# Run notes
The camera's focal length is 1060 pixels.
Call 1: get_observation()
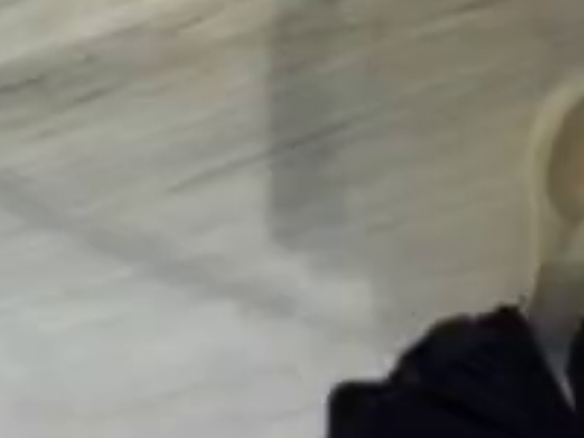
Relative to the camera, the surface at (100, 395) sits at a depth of 32.3 centimeters.
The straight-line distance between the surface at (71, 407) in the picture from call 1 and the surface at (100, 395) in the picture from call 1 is 1.0 centimeters.
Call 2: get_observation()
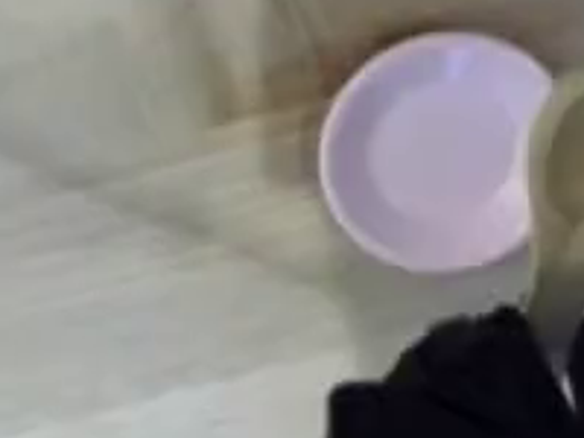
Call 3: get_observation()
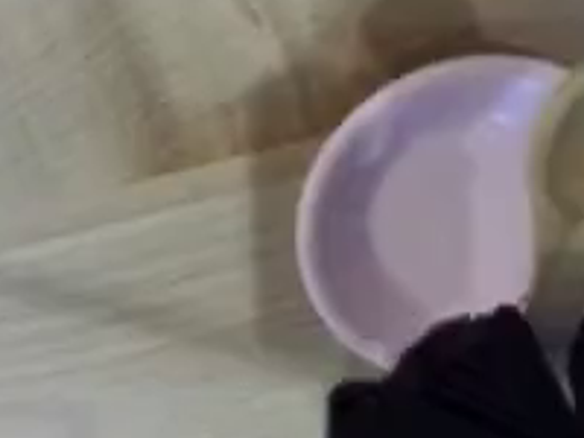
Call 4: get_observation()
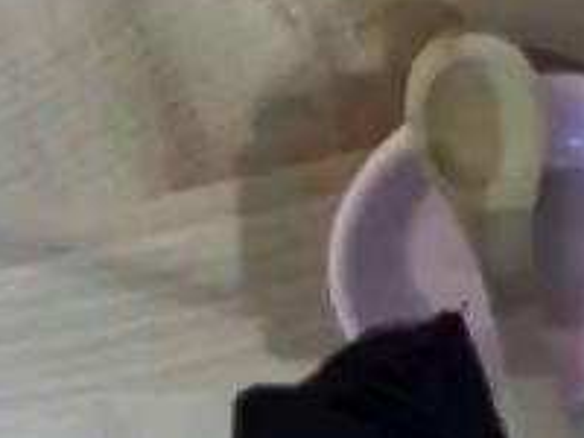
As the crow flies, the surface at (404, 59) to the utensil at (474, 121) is 2.0 centimeters.
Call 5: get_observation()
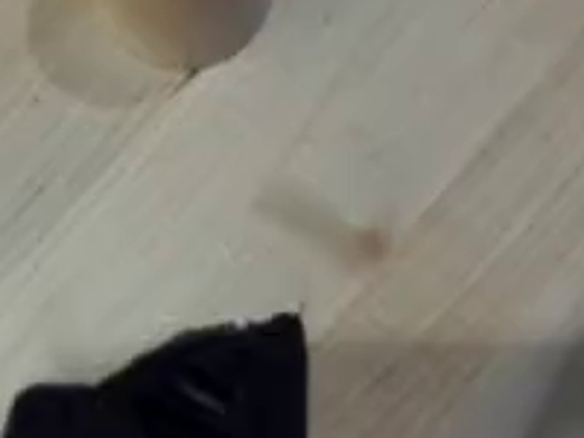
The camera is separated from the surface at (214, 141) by 35.7 centimeters.
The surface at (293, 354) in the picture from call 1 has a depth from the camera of 31.7 centimeters.
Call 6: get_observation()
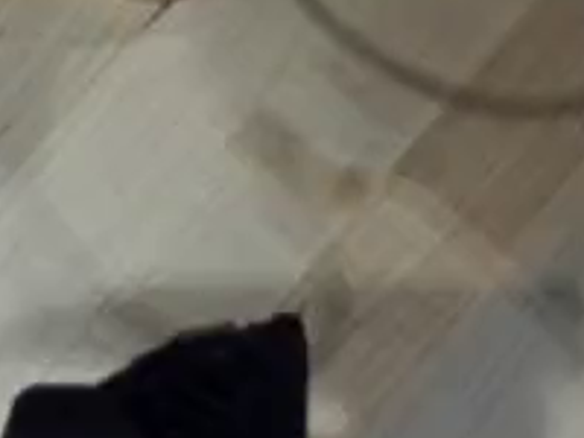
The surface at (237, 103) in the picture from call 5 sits 36.0 centimeters from the camera.
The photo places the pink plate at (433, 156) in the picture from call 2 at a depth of 33.8 centimeters.
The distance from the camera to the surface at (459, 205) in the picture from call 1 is 29.8 centimeters.
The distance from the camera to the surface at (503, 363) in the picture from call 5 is 33.8 centimeters.
